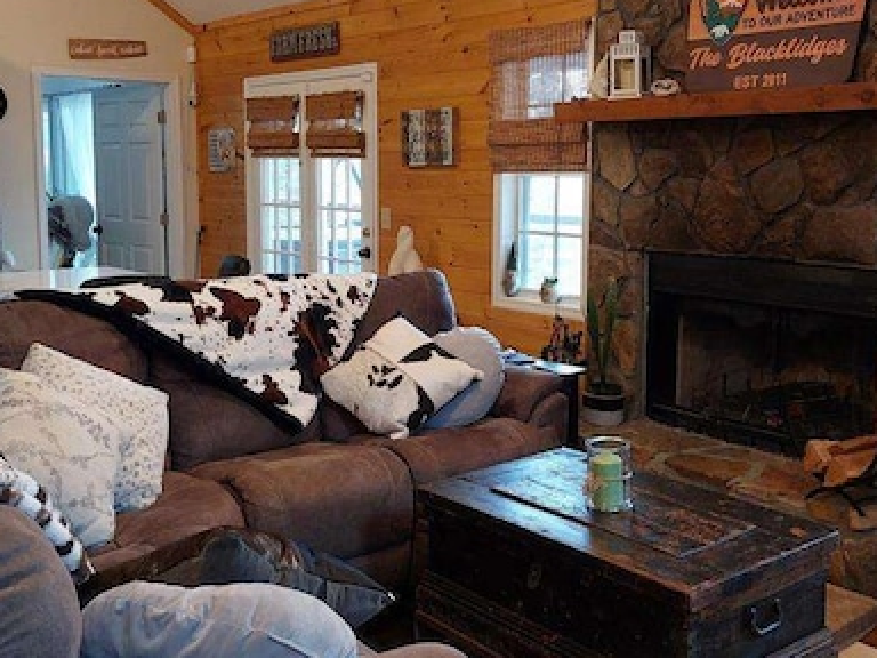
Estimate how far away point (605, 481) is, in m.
2.500
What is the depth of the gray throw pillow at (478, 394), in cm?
369.5
